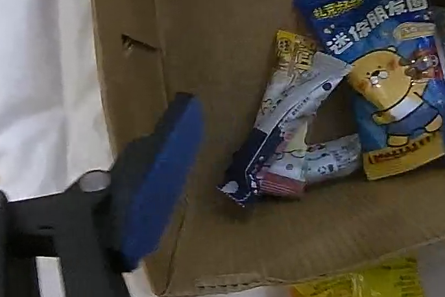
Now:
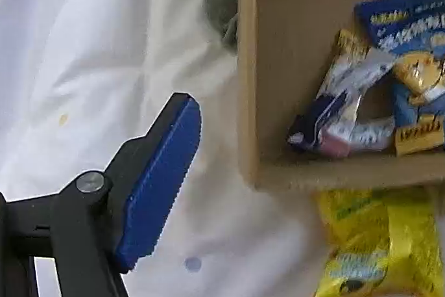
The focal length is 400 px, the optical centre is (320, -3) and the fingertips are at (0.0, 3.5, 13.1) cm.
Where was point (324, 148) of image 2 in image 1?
[270, 190]
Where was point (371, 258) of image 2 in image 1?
out of view
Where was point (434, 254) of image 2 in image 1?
out of view
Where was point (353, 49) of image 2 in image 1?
[295, 56]
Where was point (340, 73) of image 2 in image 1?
[278, 93]
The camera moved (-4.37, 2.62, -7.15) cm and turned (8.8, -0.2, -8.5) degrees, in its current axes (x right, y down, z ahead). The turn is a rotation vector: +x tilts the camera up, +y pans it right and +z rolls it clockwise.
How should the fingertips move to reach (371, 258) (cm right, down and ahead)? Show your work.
In image 1: out of view, so can't triangulate
Depth ≈ 18.3 cm
Right of the camera ≈ 2.8 cm
Down from the camera ≈ 14.2 cm
Offset = (right, down, depth) - fingertips = (2.8, 14.2, 18.3) - (0.0, 3.5, 13.1) = (2.8, 10.7, 5.2) cm
Between the fingers? no
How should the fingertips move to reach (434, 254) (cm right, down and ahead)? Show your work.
In image 1: out of view, so can't triangulate
Depth ≈ 18.8 cm
Right of the camera ≈ 6.5 cm
Down from the camera ≈ 14.7 cm
Offset = (right, down, depth) - fingertips = (6.5, 14.7, 18.8) - (0.0, 3.5, 13.1) = (6.5, 11.2, 5.7) cm
Between the fingers? no
